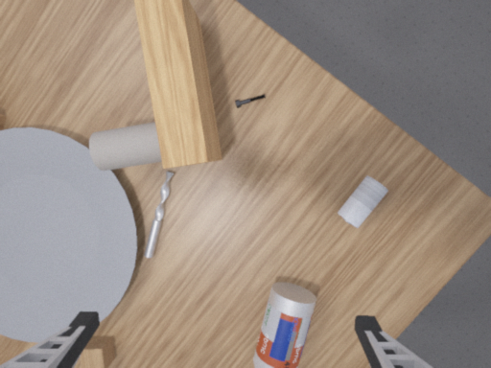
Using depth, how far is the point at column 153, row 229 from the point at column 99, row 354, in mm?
152
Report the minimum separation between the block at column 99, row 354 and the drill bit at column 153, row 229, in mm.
110
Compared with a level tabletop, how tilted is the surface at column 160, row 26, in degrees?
0
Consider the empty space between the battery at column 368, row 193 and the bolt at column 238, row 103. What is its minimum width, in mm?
135
